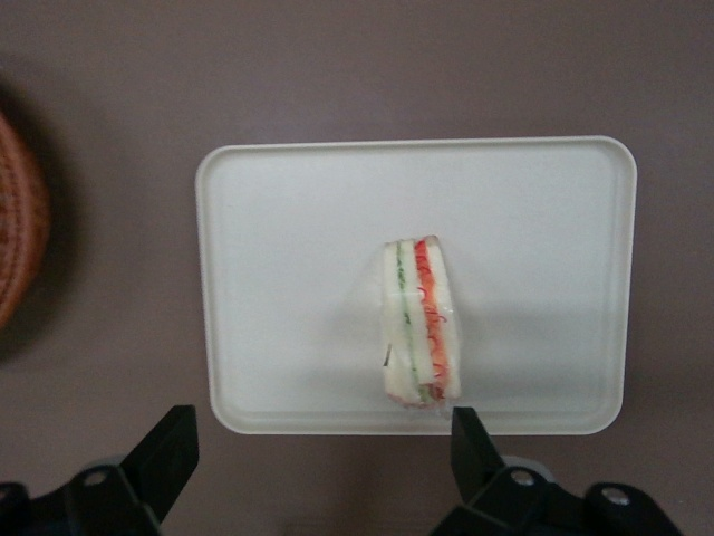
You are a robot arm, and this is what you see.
the point at (661, 92) distance to camera: 35.4 centimetres
the point at (90, 226) distance to camera: 39.0 centimetres
the point at (29, 48) distance to camera: 37.1 centimetres
the point at (437, 322) distance to camera: 34.0 centimetres
the point at (45, 259) distance to camera: 39.5 centimetres
